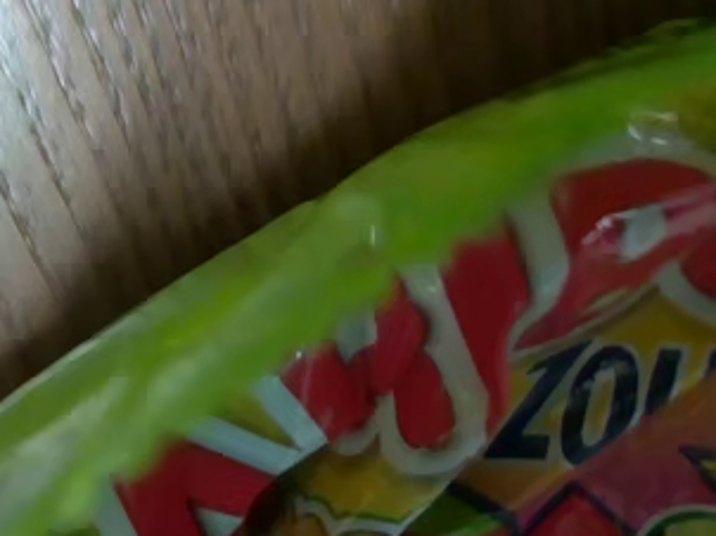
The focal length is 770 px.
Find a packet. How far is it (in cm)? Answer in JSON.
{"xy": [638, 207], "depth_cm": 7.0}
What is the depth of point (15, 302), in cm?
8.0
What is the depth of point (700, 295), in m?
0.080
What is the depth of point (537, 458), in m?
0.087
